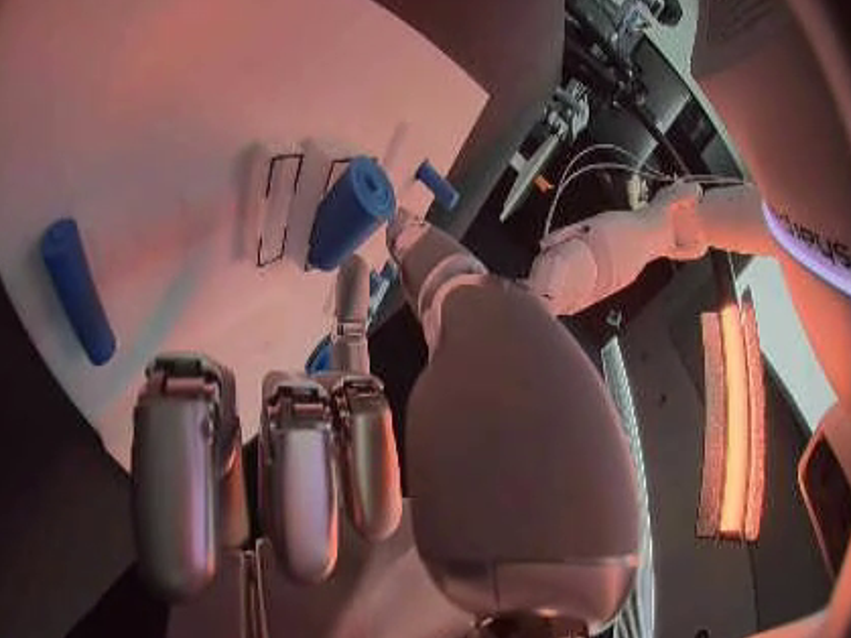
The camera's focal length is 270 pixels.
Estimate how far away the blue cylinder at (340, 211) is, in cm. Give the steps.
True size ~ 2.9 cm
Edges: (326, 197), (366, 237)
Size in the image = sqrt((366 - 326)**2 + (237 - 197)**2) = 57 px
Distance from the camera = focal length * true size / size in the image = 270 * 2.9 / 57 = 13.7 cm
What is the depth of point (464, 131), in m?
0.271
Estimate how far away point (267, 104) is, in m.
0.092
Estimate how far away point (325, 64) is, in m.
0.098
